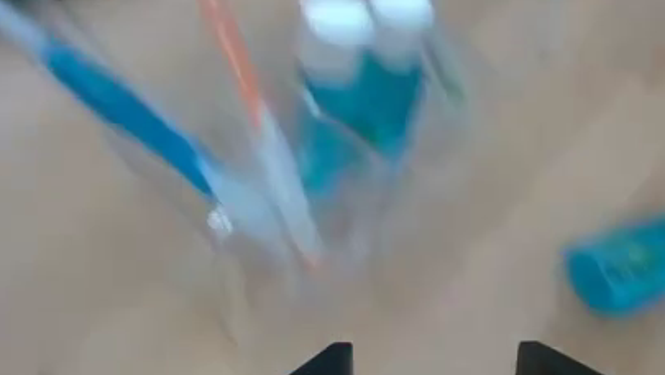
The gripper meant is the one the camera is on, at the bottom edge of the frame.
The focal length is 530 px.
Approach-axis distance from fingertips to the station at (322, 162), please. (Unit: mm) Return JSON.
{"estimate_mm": 123}
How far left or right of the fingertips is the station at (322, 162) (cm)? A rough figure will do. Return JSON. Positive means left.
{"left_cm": 4}
